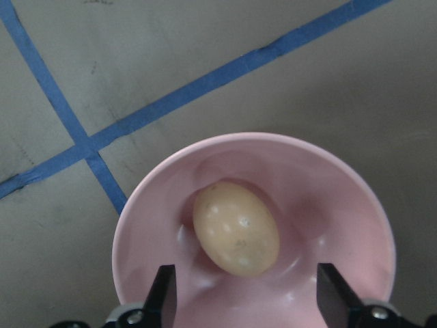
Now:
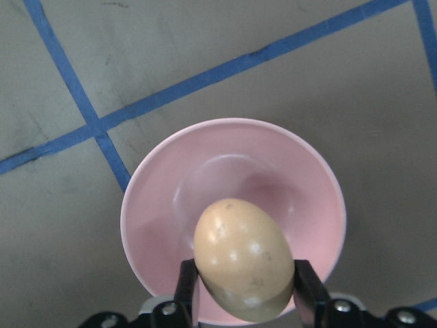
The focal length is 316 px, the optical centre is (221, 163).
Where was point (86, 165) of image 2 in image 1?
[78, 191]
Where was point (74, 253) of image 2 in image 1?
[72, 291]
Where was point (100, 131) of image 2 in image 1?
[90, 152]
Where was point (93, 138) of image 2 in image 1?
[83, 160]
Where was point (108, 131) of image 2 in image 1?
[100, 151]
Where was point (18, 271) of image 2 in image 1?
[13, 311]
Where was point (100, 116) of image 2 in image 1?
[89, 134]
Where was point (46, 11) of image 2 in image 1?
[21, 18]
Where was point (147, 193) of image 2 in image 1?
[145, 224]
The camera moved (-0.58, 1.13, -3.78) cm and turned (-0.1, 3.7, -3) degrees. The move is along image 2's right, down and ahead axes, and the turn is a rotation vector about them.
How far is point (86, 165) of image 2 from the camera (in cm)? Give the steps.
In image 1: (78, 191)
Lens distortion: small
Corrected for the turn = (78, 191) rotated by (0.1, -3.7, 3) degrees = (51, 183)
Shift in x = 51 - 86 = -35 px
Pixels from centre = 51 - 221 = -170 px
Depth = (focal length * move right - pixels from centre * move ahead) / shift = (316 * (-0.58) - (-170) * (-3.78)) / (-35) = (-183.28 - 642.6) / (-35) = -825.88 / (-35) = 23.6 cm
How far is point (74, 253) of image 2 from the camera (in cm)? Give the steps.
In image 1: (72, 291)
Lens distortion: small
Corrected for the turn = (72, 291) rotated by (0.1, -3.7, 3) degrees = (40, 286)
Shift in x = 40 - 74 = -34 px
Pixels from centre = 40 - 221 = -181 px
Depth = (focal length * move right - pixels from centre * move ahead) / shift = (316 * (-0.58) - (-181) * (-3.78)) / (-34) = (-183.28 - 684.18) / (-34) = -867.46 / (-34) = 25.5 cm
